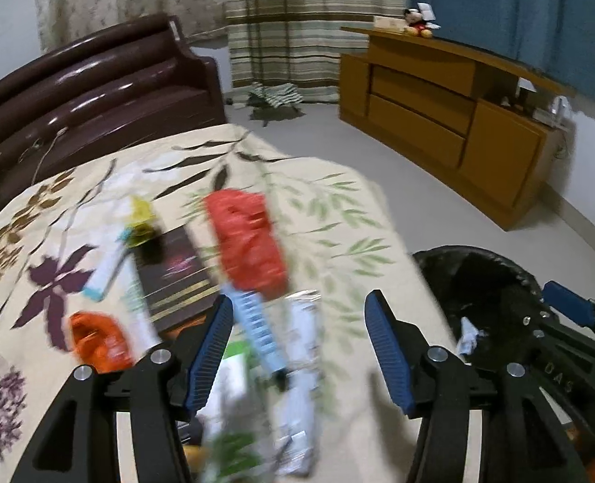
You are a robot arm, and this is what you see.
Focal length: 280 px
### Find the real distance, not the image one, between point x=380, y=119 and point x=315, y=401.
I get 164.4 cm.

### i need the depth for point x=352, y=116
It's about 172.5 cm away.

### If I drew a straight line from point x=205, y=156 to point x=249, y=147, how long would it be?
6.7 cm

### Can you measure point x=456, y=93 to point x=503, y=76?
That's roughly 26.7 cm.

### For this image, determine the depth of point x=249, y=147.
About 39.9 cm from the camera.

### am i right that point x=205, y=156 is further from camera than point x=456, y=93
No

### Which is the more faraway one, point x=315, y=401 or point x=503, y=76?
It would be point x=503, y=76.

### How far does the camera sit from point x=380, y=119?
It's roughly 149.7 cm from the lens.

